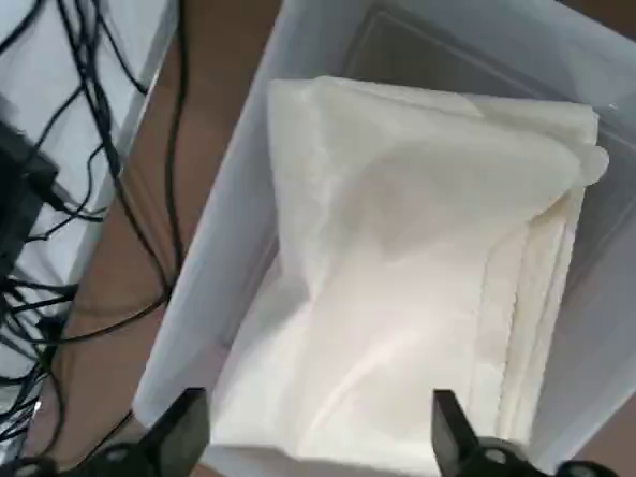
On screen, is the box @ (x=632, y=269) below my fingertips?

No.

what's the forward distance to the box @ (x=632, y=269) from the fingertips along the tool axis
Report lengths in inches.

I'd say 3.9 inches.

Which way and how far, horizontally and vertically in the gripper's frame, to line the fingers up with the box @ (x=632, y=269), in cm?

The alignment correction needed for the box @ (x=632, y=269) in the gripper frame is 17.9 centimetres to the right and 3.6 centimetres up.

